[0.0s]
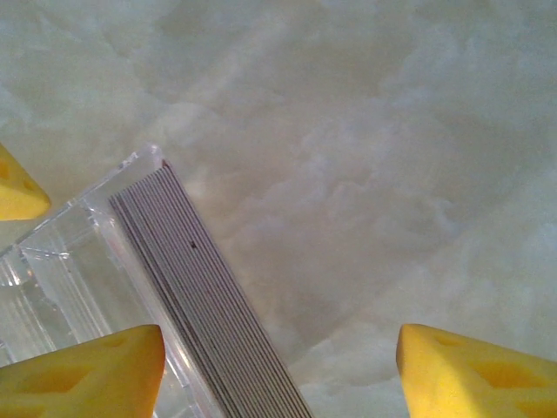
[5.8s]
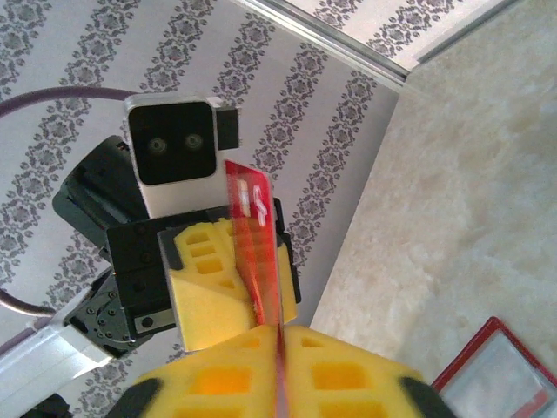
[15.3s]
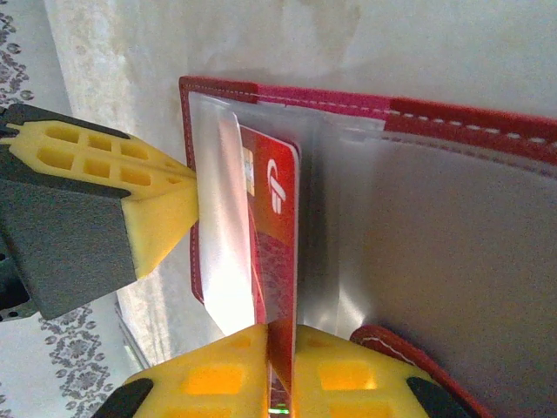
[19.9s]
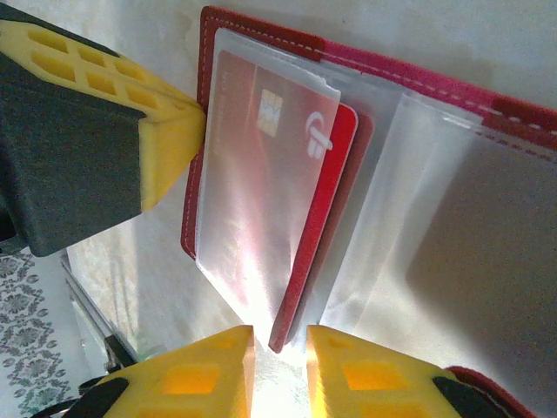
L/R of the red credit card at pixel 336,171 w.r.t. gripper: Right
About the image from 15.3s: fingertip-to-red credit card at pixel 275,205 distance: 1.5 in
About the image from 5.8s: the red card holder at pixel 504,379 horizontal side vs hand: Right
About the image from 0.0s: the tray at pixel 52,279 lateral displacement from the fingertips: Left 4.6 in
